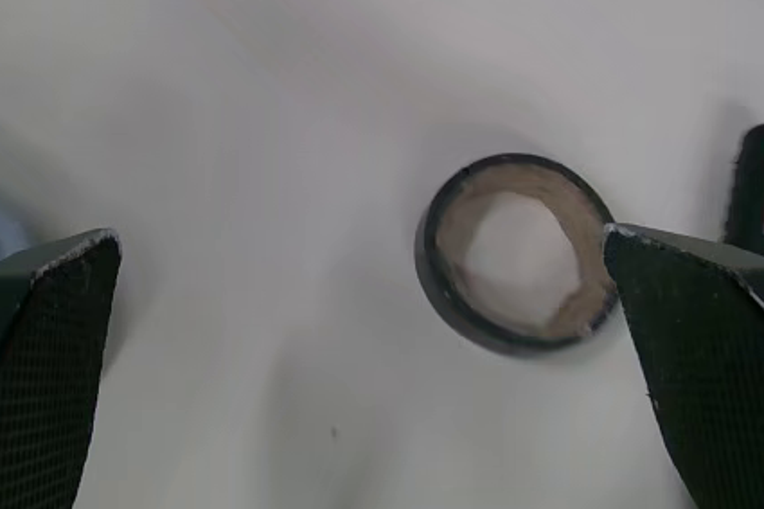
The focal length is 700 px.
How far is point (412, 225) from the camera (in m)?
0.155
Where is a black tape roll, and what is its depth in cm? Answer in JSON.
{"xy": [529, 175], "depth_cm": 15.7}
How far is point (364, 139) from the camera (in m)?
0.161
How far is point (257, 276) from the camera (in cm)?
14.9
